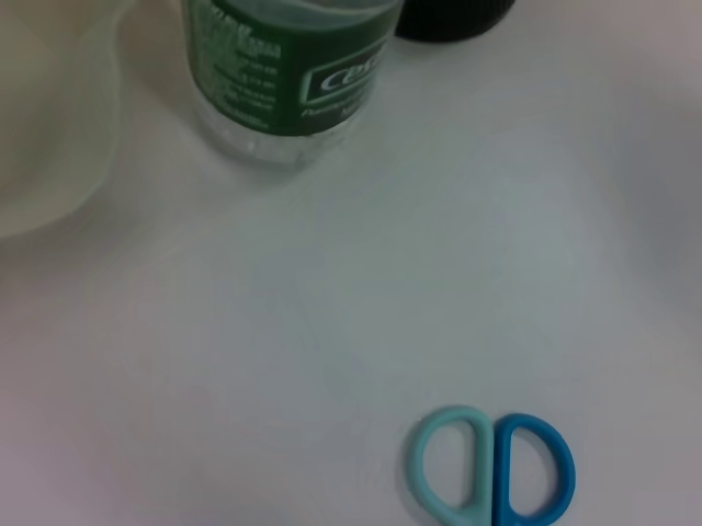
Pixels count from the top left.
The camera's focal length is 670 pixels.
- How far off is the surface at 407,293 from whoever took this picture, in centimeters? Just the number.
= 22
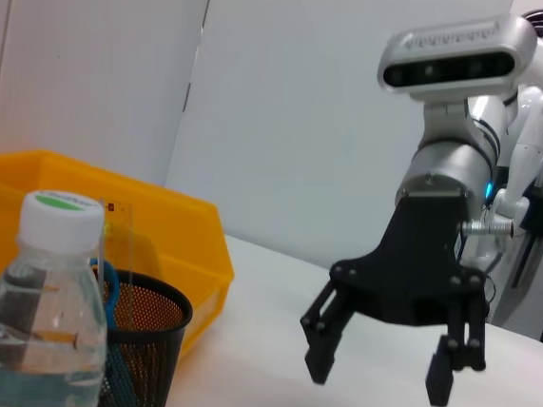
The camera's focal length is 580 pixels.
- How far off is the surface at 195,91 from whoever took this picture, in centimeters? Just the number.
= 86
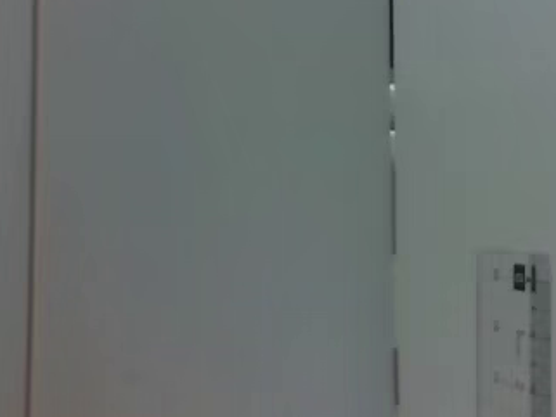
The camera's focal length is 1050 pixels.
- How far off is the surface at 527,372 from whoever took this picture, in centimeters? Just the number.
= 79
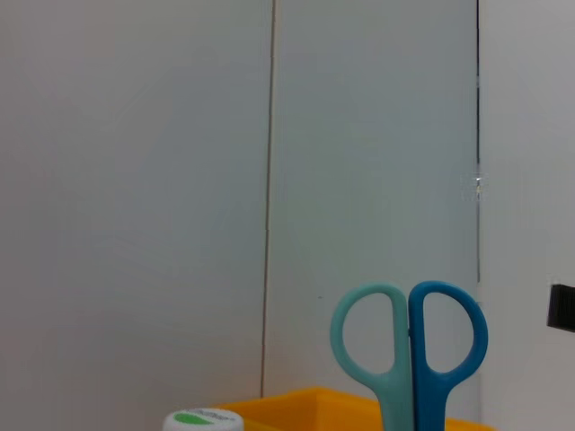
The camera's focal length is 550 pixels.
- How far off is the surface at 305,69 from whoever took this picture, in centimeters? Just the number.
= 56
